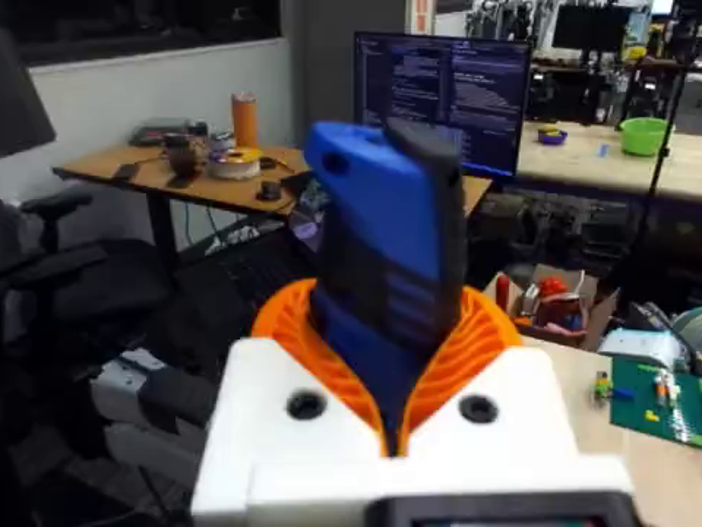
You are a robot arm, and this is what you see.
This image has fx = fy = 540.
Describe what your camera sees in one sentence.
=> A white gripper with orange ribbed fingers is holding a blue and black object in a cluttered workshop with desks and a monitor.
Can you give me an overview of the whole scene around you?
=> I'm in a busy workshop or lab, with a blue and black object held up close between orange fingers. Behind it are a wooden desk with assorted items, a monitor showing text on a dark background and a black office chair. On the right are light-coloured worktops with a green bowl, a box of odds and ends and a green board with small colourful pieces.
Which is nearer to us in this shot, pixel (584, 395) or pixel (443, 95)?
=> Measured from the camera, the closer of pixel (584, 395) and pixel (443, 95) is pixel (584, 395).
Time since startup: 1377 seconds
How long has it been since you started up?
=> 1377 seconds.
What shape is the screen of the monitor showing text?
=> Rectangular.
Could you check if the point at (391, 271) is closer to the camera than 0.4 metres? True or false?
=> True
